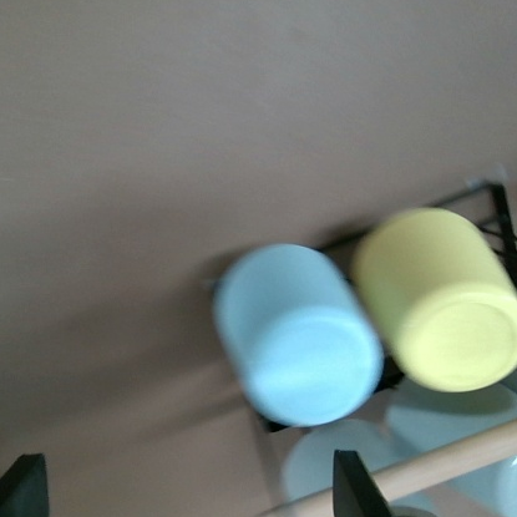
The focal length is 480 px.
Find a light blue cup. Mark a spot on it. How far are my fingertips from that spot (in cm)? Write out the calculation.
Where the fingertips would meet: at (192, 460), depth ≈ 16.4 cm
Light blue cup: at (297, 335), depth ≈ 22.4 cm
Forward = object depth - fingertip depth = 22.4 - 16.4 = 6.0 cm
Right of the fingertips ≈ 4.5 cm
Down from the fingertips ≈ -3.6 cm
Total distance = sqrt(forward^2 + right^2 + down^2) = sqrt(6.0^2 + 4.5^2 + (-3.6)^2) = 8.3 cm
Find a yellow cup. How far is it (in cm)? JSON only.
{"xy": [442, 298], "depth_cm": 20.4}
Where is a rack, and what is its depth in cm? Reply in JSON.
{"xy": [500, 217], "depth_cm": 36.9}
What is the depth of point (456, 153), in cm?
35.4
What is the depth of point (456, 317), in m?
0.21
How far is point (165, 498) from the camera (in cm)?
41.0
